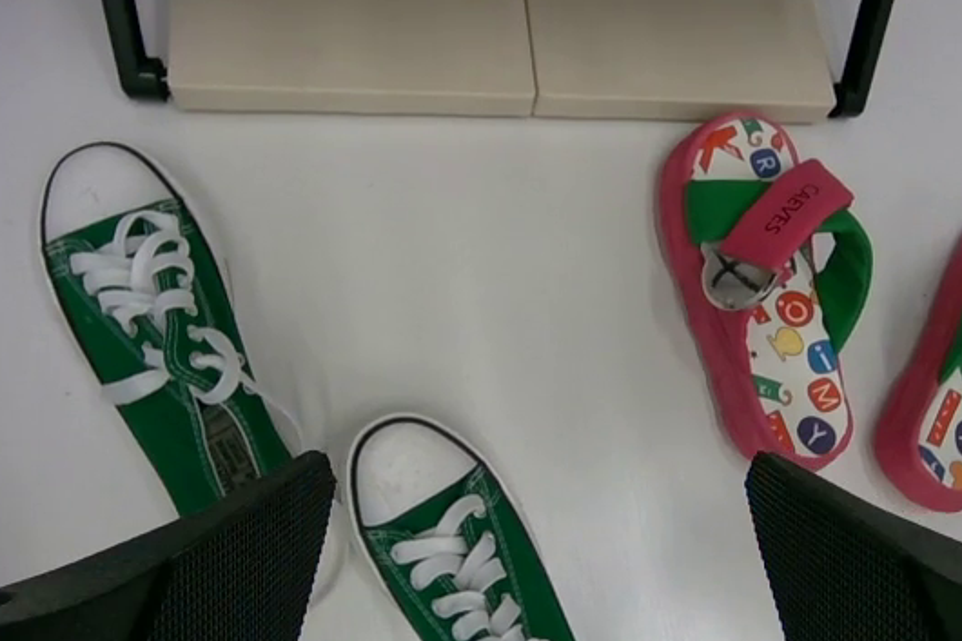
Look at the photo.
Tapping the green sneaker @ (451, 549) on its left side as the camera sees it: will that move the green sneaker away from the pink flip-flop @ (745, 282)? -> no
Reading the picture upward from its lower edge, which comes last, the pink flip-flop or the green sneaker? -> the pink flip-flop
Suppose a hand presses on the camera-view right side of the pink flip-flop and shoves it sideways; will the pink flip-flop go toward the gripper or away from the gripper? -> toward the gripper
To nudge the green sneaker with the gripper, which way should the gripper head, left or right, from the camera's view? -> left
